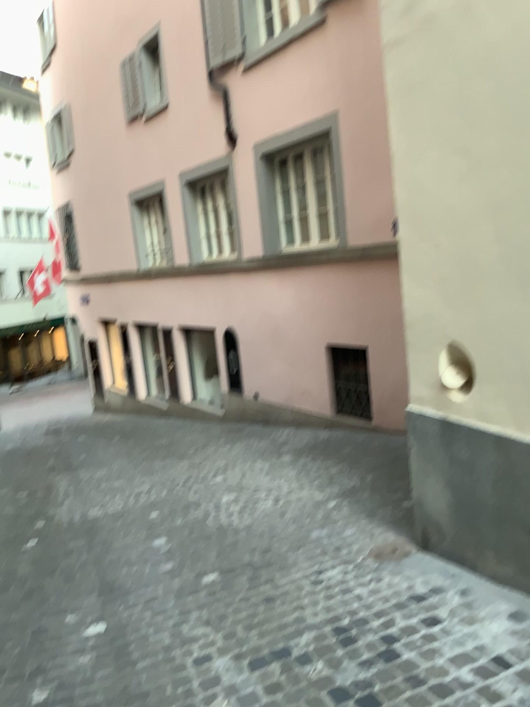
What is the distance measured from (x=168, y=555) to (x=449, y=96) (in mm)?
3366

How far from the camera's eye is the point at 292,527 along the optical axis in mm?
4262

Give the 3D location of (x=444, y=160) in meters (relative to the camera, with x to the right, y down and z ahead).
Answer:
(0.89, -0.96, 2.95)

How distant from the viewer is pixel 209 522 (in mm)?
4668

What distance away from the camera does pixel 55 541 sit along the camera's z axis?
15.7 feet

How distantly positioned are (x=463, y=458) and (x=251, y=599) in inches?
55.5

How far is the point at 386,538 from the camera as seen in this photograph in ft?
12.4

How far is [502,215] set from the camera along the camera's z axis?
2674 mm

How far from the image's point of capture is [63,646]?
3141 millimetres

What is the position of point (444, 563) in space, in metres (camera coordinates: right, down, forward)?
(1.01, 1.20, 3.34)

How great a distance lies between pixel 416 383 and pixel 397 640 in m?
1.36

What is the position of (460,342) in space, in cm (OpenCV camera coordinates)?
(102, -5, 307)

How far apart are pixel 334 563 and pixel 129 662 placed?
1.30 metres

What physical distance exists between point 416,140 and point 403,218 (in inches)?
16.1

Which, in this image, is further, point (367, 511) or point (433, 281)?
point (367, 511)

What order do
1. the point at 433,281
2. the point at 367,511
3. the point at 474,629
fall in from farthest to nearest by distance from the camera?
1. the point at 367,511
2. the point at 433,281
3. the point at 474,629

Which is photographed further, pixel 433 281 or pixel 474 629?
pixel 433 281

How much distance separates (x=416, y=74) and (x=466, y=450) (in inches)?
77.3

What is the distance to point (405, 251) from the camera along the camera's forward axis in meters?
3.31

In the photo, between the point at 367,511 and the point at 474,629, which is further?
the point at 367,511

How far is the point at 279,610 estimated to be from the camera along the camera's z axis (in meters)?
3.13

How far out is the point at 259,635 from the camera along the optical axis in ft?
9.57

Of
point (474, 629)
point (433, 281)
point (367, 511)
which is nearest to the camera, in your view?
point (474, 629)
